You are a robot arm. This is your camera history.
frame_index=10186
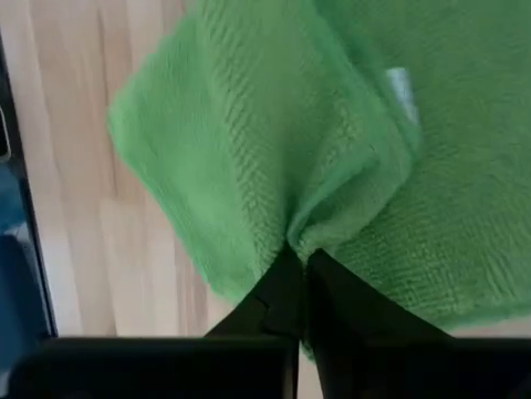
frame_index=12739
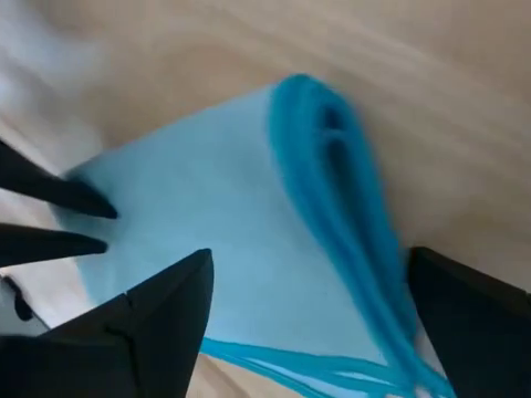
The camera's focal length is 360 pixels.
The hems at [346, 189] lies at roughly 101 mm from the camera.
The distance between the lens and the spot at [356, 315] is 118 mm.
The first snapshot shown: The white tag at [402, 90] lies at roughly 126 mm from the camera.
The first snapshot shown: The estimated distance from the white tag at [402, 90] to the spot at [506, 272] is 73 mm.
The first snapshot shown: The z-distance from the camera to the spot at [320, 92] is 129 mm.
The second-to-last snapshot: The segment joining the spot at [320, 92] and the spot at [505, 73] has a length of 59 mm.
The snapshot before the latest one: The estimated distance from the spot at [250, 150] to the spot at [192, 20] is 79 mm.
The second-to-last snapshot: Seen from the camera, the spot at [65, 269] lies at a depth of 298 mm.
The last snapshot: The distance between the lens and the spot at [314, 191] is 104 mm.
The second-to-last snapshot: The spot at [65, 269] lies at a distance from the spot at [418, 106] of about 295 mm.
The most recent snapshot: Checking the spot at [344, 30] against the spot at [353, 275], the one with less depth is the spot at [344, 30].
